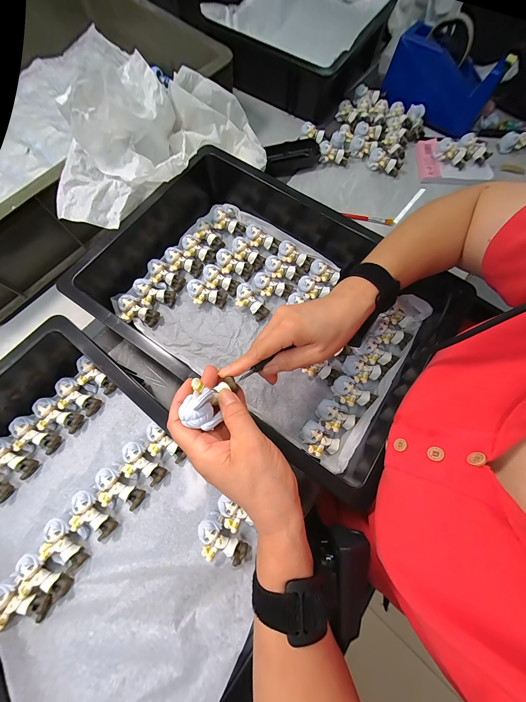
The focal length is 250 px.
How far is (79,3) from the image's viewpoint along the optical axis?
19.30 inches

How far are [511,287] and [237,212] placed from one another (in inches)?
15.65

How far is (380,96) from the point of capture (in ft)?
1.528

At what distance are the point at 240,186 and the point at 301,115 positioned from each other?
23.8cm

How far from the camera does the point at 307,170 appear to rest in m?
0.486

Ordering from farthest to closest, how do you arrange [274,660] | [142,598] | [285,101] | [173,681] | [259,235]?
[285,101]
[259,235]
[142,598]
[173,681]
[274,660]

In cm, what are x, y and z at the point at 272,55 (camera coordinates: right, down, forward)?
(1.8, -50.6, 43.3)

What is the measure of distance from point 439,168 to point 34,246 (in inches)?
27.05

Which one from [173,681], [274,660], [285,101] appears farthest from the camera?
[285,101]

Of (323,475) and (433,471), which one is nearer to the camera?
(433,471)

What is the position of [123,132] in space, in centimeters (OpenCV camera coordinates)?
(-19.2, -30.2, 34.8)

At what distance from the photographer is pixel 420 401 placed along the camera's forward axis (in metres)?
0.224

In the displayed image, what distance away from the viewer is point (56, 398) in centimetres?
33.3

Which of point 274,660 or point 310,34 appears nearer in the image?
point 274,660

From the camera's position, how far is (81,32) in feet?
1.713

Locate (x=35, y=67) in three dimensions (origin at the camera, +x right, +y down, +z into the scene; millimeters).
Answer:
(-437, -544, 486)

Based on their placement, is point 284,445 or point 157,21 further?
point 157,21

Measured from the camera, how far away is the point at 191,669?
0.229 m

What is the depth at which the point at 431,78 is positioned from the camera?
0.394m

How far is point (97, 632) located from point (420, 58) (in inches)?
34.48

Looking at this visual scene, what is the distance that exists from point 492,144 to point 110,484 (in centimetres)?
79.3

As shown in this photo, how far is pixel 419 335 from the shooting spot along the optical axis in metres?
0.368

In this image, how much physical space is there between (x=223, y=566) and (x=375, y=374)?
1.021 ft
